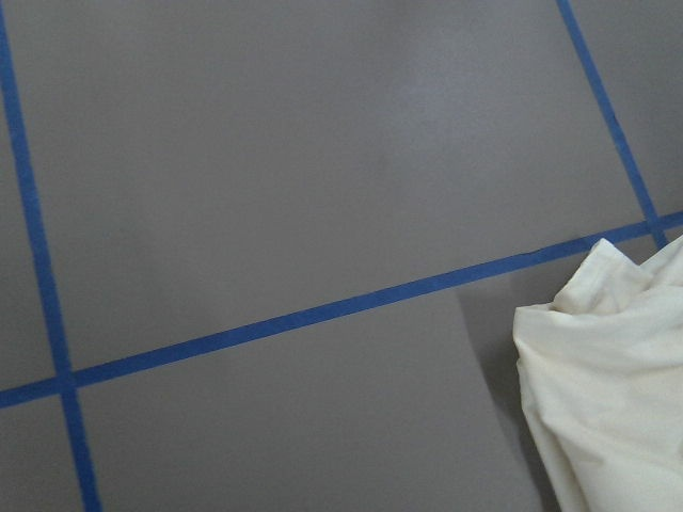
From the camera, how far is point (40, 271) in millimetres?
302

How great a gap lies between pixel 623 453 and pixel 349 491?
0.174m

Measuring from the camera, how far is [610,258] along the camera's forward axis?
1.089ft

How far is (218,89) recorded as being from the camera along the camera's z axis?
0.335 metres

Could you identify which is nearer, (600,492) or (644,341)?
(600,492)

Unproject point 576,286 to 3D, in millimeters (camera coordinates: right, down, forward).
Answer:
(153, 18, 323)

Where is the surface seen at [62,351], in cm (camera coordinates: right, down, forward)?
(-16.6, 5.5, 29.5)

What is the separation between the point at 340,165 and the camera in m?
0.333

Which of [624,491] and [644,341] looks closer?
[624,491]

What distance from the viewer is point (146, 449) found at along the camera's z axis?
29.0 centimetres

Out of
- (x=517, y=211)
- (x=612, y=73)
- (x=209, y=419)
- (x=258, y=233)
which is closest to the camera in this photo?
(x=209, y=419)

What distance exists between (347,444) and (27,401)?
0.189 metres

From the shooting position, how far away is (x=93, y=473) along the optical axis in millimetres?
285

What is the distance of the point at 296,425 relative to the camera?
300mm

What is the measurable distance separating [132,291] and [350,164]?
0.161m

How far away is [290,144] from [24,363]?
210mm

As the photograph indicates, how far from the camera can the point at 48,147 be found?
1.038ft

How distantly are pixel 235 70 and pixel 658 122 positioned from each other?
30.9 centimetres

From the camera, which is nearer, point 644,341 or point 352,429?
point 352,429

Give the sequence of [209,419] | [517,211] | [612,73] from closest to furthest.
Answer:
[209,419]
[517,211]
[612,73]

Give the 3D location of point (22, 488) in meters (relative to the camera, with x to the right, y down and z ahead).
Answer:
(-0.181, 0.130, 0.279)

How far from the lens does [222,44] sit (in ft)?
1.120

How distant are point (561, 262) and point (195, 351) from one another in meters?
0.246
